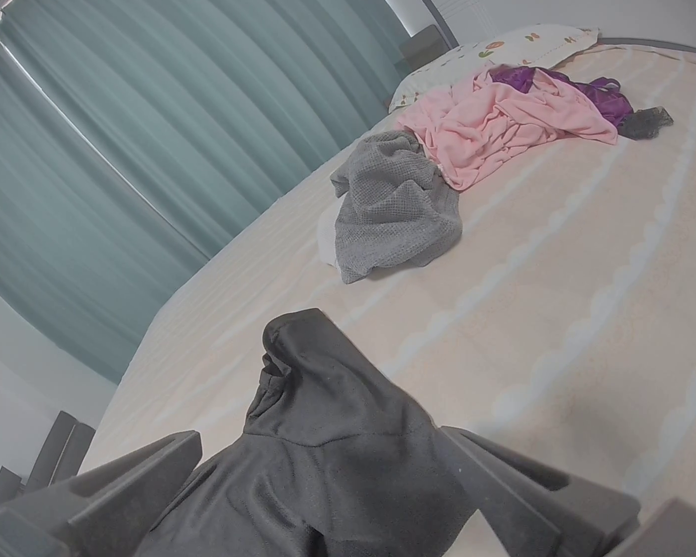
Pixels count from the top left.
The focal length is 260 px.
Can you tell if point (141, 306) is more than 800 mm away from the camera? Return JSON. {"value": true}
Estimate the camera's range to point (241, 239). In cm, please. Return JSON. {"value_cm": 93.5}
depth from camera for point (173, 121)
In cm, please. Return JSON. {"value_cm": 101.7}
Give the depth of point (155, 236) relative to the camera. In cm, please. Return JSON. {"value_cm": 125.6}
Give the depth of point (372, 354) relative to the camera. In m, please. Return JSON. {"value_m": 0.201}
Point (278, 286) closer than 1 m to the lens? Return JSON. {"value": true}
